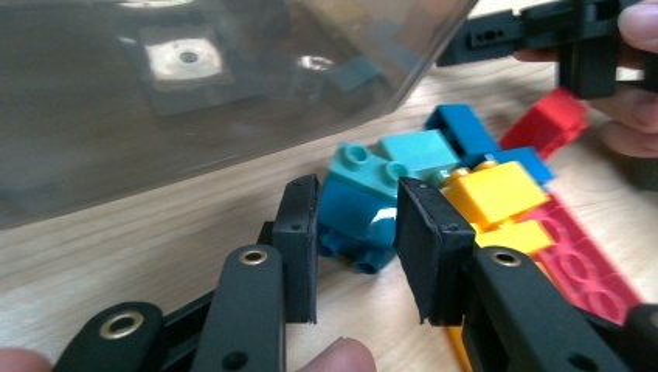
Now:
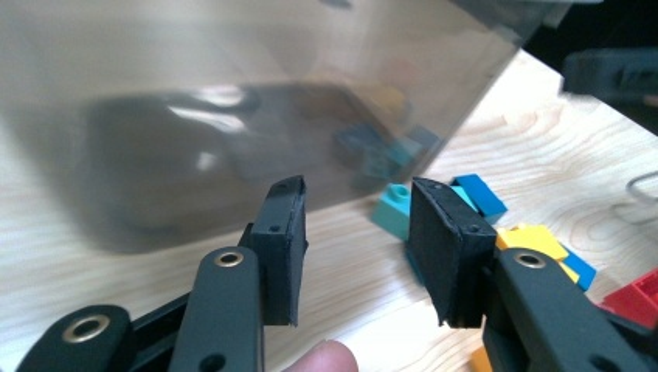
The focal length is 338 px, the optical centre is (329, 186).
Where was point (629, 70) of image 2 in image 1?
moved
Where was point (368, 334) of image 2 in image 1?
[328, 313]
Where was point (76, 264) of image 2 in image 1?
out of view
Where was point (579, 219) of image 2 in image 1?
[579, 155]
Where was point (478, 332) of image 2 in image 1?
hidden
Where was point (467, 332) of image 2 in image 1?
hidden
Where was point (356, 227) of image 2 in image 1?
hidden
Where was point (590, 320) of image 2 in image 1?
on the gripper
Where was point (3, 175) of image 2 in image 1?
out of view
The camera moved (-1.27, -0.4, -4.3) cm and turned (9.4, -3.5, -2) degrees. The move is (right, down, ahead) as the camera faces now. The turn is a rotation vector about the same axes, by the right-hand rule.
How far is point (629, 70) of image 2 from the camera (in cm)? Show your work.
In image 1: it moved, so can't triangulate
Depth by eye ~ 16.7 cm
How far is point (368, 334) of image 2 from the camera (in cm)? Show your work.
In image 1: (328, 313)
Lens distortion: small
Without the rotation = (328, 313) rotated by (-9.4, 3.5, 2) degrees = (344, 382)
Parallax in y = 382 - 334 = 48 px
Pixels from centre = 382 - 186 = 196 px
Depth = (focal length * move down - pixels from centre * move ahead) / parallax = (338 * (-0.4) - 196 * (-4.3)) / 48 = (-135.2 - (-842.8)) / 48 = 707.6 / 48 = 14.7 cm
